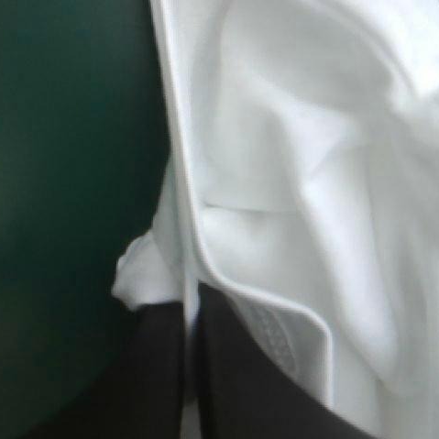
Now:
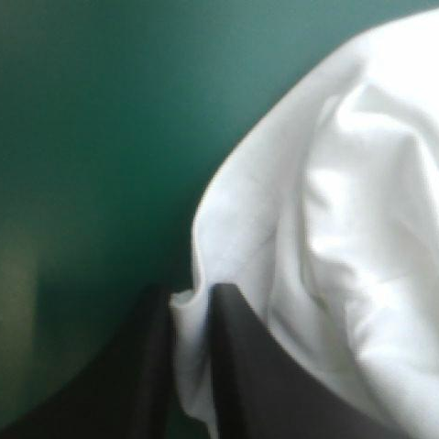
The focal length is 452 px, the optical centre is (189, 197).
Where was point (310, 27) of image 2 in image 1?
out of view
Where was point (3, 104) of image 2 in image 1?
out of view
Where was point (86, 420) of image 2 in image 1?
on the gripper
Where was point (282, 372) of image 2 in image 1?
on the gripper
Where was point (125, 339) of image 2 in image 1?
on the gripper
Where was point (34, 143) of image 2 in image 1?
out of view
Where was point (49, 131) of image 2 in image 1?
out of view
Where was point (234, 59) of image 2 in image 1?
out of view
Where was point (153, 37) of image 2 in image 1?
out of view
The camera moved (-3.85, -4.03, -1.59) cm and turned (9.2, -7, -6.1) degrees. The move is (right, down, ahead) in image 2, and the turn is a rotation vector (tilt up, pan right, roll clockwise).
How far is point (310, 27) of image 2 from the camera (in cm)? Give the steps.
In image 1: out of view, so can't triangulate
Depth: about 11.8 cm
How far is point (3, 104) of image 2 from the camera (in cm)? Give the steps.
In image 1: out of view, so can't triangulate
Depth: about 12.4 cm
